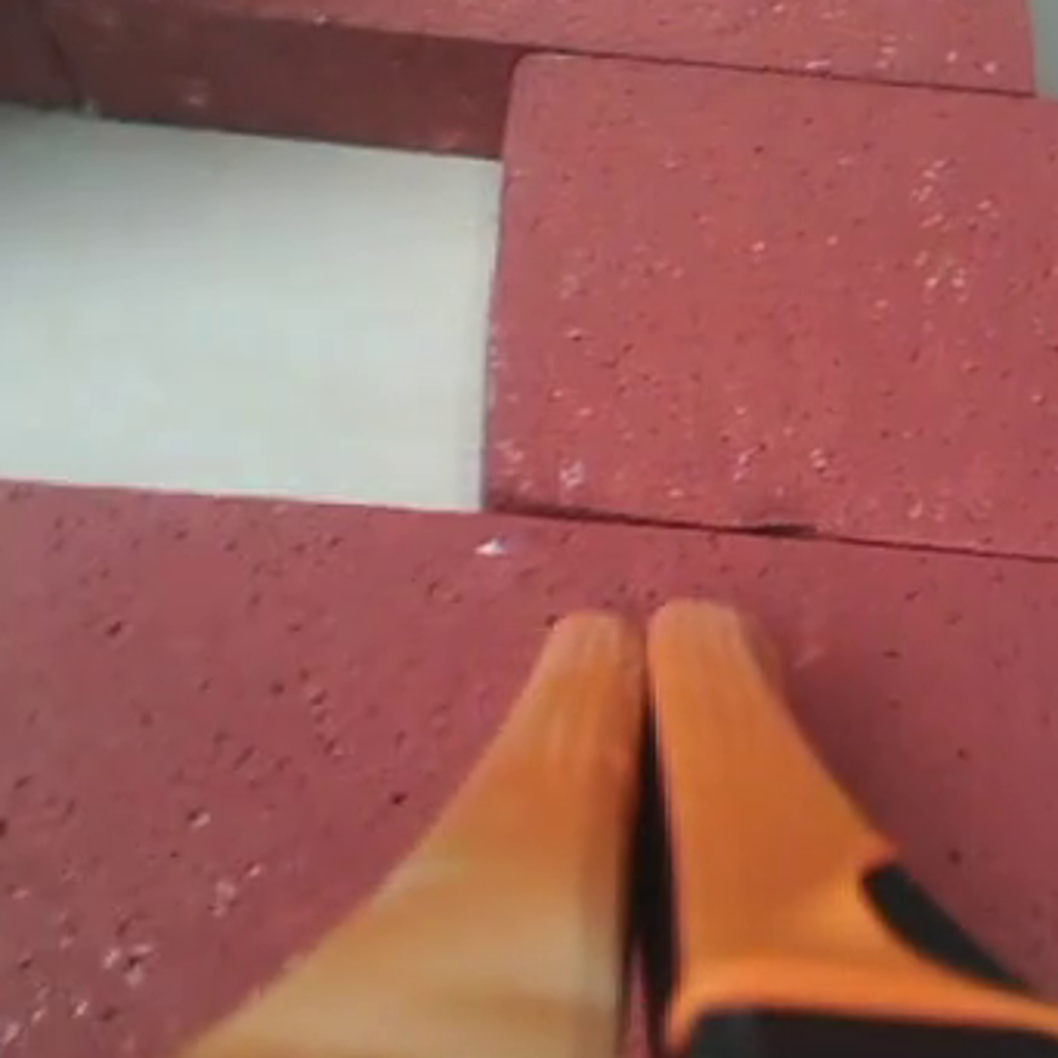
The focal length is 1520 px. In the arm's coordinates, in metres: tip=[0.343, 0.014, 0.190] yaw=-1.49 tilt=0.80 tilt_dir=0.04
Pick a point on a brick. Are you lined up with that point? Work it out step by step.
Brick: pixel (298, 818)
Spot straight below the gripper: (592, 899)
Gap right in the picture ≈ -0.053 m
Gap up in the picture ≈ 0.013 m
Picture right, in the arm's axes = (cos(yaw), sin(yaw)) = (cos(-1.49), sin(-1.49)) = (0.081, -0.997)
Picture up, in the arm's axes = (-sin(yaw), cos(yaw)) = (0.997, 0.081)
Move = gap right · picture right + gap up · picture up = -0.053 · (0.081, -0.997) + 0.013 · (0.997, 0.081) = (0.009, 0.054) m
New position = tip + move = (0.343, 0.014) + (0.009, 0.054) = (0.352, 0.068) m
Distance to move = √(0.009² + 0.054²) = 0.055 m
Lined up (within 0.02 m)? 0.055 ≥ 0.02, so no
